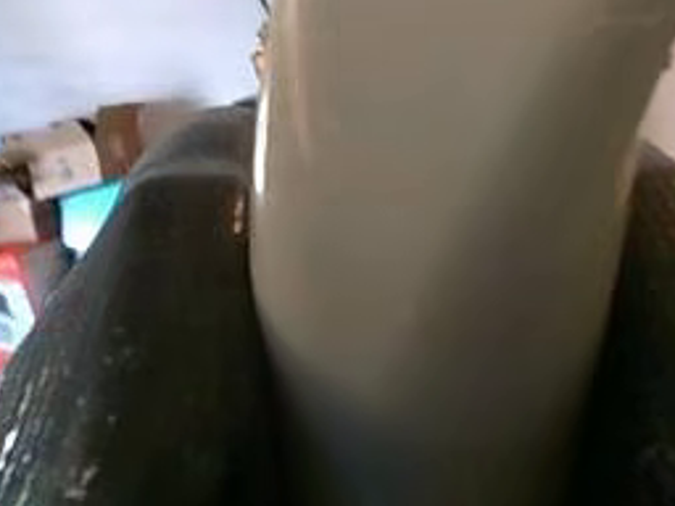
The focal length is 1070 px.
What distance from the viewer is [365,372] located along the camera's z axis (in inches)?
2.41

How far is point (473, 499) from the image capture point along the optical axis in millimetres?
64

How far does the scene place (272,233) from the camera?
0.06 meters

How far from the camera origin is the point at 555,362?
0.200 feet

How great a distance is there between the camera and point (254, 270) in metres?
0.06

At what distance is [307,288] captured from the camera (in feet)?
0.20

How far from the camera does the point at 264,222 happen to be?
6.1 centimetres
